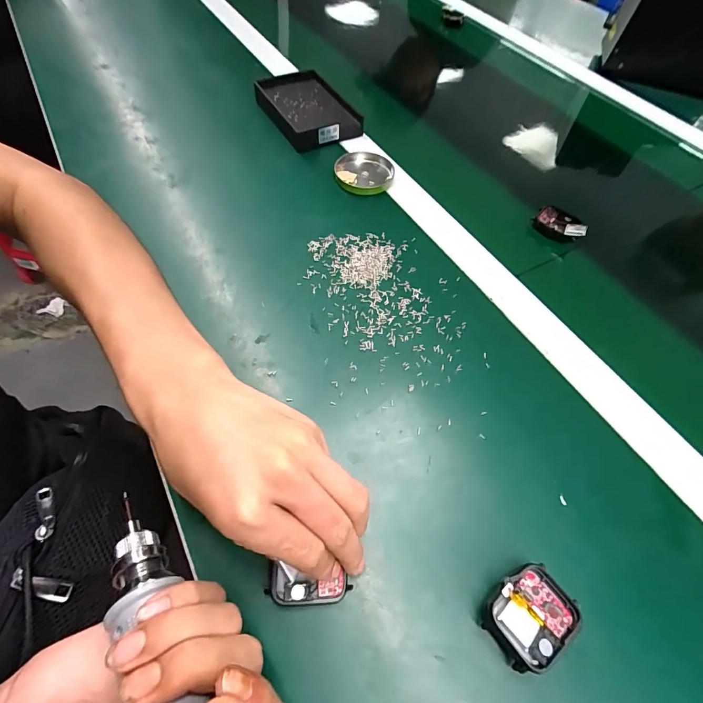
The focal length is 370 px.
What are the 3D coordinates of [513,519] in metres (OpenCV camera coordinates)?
(0.107, 0.110, 0.244)

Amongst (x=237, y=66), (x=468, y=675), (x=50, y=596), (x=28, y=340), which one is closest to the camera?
(x=468, y=675)

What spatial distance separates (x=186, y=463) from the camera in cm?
17.6

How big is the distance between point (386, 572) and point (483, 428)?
11.9 cm

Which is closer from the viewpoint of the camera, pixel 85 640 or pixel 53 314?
pixel 85 640

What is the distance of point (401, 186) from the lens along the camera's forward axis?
0.408m

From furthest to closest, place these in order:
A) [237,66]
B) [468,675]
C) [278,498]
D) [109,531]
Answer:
1. [237,66]
2. [109,531]
3. [468,675]
4. [278,498]

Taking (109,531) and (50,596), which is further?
(109,531)

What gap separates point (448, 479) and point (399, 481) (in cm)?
3.4

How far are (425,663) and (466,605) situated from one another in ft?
0.123

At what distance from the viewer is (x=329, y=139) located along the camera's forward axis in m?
0.435

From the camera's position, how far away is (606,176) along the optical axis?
2.393 ft

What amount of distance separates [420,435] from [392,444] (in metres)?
0.022

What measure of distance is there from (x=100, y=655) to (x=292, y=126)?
0.467 metres

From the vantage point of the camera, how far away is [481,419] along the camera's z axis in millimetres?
277

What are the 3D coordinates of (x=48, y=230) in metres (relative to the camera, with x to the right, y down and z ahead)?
(-0.206, -0.082, 0.253)

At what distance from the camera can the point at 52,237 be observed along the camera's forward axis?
0.824ft

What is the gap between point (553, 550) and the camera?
0.235 m

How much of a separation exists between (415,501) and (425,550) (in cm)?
2.9

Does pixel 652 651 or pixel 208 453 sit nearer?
pixel 208 453

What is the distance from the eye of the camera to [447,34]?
2.196 feet

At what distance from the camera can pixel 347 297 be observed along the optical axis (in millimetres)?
328

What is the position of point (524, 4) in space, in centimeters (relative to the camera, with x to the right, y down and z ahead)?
(48.2, -96.7, 103.5)
